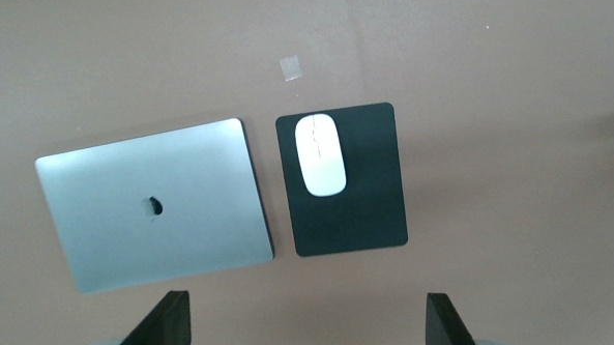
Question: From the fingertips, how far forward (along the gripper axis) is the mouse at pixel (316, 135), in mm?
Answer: 386 mm

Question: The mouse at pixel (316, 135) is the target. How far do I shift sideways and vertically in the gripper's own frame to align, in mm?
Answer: left by 15 mm; up by 49 mm

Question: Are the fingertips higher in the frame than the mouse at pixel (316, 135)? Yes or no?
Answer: no

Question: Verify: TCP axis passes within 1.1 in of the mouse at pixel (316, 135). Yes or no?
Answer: no

